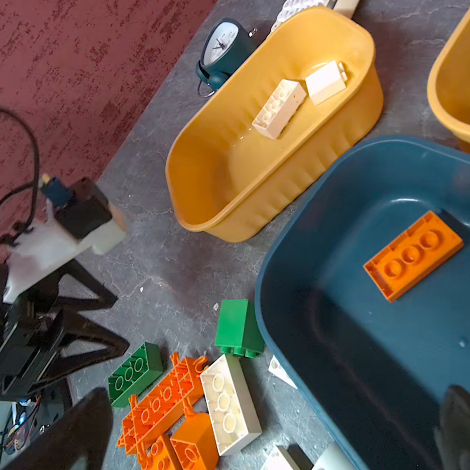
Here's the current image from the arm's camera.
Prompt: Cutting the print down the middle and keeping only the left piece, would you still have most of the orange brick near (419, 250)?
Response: no

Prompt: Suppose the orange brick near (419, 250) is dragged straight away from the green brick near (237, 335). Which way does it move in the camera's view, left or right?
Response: right

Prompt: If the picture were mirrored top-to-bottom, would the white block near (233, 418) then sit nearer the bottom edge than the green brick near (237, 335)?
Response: no

